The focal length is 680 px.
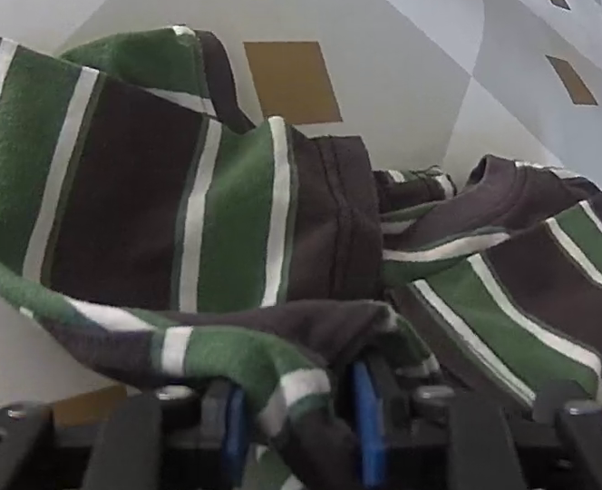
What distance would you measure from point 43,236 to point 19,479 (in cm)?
10.1

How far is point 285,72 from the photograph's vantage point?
296mm

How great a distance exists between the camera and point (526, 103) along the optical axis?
397 millimetres

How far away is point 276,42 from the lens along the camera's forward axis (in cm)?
30.0

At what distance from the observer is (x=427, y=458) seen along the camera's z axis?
104 millimetres

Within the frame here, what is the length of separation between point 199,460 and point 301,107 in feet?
0.70

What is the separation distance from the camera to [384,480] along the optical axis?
0.11 m

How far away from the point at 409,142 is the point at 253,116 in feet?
0.28

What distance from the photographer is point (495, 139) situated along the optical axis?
0.37 meters

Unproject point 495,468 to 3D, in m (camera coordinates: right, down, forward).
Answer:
(0.025, 0.029, 0.081)

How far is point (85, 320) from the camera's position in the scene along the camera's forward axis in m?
0.15

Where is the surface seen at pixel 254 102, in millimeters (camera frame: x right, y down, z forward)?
(-20, -60, 282)

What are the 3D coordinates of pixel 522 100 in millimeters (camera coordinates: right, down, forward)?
(137, -88, 395)

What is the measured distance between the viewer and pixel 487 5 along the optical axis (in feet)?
1.43

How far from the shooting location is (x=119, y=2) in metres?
0.26
